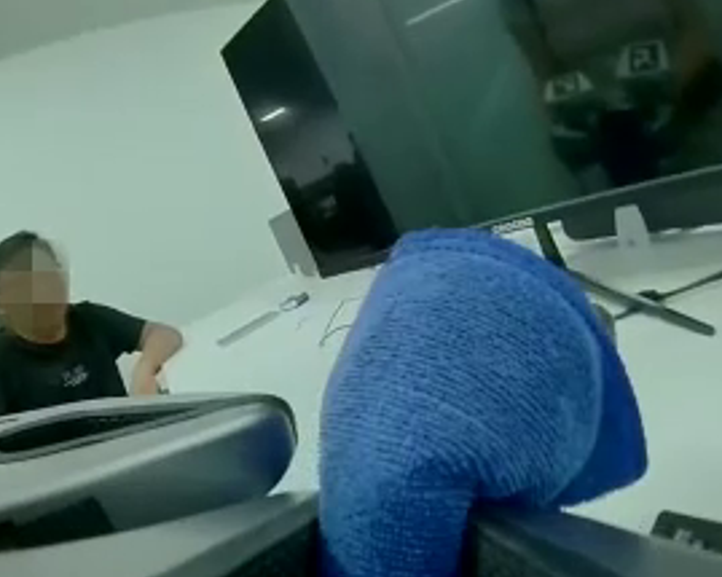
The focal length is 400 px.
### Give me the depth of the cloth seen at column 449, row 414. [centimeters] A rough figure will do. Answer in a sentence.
The cloth seen at column 449, row 414 sits 7 centimeters from the camera.

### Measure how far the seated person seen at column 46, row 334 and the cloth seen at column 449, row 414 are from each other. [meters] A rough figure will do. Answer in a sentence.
A straight line from the seated person seen at column 46, row 334 to the cloth seen at column 449, row 414 would be 1.23 meters long.

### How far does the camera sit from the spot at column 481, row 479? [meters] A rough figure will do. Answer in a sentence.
The range from the camera to the spot at column 481, row 479 is 0.08 meters.

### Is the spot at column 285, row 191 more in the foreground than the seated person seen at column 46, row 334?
yes

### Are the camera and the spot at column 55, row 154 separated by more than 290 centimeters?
no

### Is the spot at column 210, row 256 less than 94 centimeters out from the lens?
no

